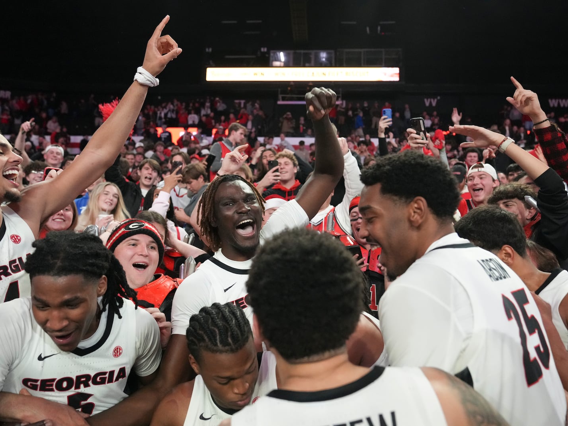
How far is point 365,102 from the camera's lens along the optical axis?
23.4 metres

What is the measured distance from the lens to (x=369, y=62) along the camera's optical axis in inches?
905

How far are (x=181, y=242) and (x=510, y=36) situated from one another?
23161 millimetres

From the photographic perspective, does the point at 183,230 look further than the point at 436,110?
No

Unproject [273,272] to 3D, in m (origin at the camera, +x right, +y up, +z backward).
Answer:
(-0.03, -0.16, -1.42)

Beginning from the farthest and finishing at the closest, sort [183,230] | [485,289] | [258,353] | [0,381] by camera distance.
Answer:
[183,230] → [258,353] → [0,381] → [485,289]

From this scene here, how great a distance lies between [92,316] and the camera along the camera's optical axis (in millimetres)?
2303

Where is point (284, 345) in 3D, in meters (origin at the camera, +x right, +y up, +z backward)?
(0.00, -0.35, -1.41)

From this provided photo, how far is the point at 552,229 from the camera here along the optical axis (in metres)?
3.43

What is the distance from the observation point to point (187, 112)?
2211 centimetres

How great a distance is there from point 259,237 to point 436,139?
3378mm

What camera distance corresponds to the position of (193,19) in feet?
79.7

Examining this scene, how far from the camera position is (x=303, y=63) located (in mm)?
23240

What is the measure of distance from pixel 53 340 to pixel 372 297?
2.38 metres

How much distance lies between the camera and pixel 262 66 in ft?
73.4

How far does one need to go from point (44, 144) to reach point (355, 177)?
1278 cm

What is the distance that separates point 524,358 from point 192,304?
4.81 feet

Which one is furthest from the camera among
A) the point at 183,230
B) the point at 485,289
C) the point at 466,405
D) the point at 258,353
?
the point at 183,230

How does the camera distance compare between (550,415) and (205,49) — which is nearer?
(550,415)

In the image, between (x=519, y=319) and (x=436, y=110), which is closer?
(x=519, y=319)

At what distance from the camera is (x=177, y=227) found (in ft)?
16.8

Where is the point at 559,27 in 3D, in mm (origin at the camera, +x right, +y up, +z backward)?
(11722, 7891, -22746)

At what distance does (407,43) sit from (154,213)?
73.8 feet
